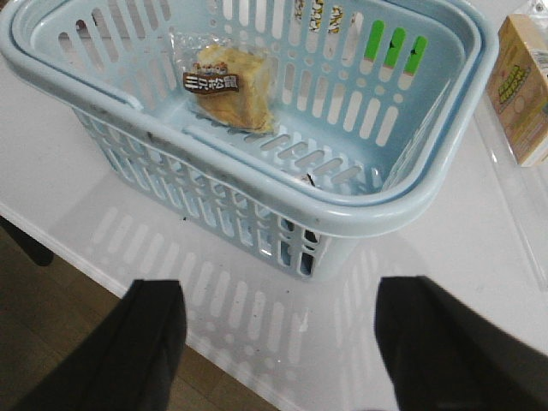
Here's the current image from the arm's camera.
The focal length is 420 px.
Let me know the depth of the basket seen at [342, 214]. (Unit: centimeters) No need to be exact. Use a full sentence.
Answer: The basket seen at [342, 214] lies at roughly 22 centimeters from the camera.
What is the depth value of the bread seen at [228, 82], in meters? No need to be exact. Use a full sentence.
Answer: The depth of the bread seen at [228, 82] is 0.42 meters.
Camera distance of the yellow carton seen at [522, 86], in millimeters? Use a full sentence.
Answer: From the viewpoint of this photo, the yellow carton seen at [522, 86] is 457 millimeters away.
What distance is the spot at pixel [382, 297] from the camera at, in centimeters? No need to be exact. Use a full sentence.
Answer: From the viewpoint of this photo, the spot at pixel [382, 297] is 11 centimeters away.
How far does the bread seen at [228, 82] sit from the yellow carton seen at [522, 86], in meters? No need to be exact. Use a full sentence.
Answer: Taking depth into account, the yellow carton seen at [522, 86] and the bread seen at [228, 82] are 0.31 meters apart.
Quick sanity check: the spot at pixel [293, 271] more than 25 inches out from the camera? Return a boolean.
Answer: False
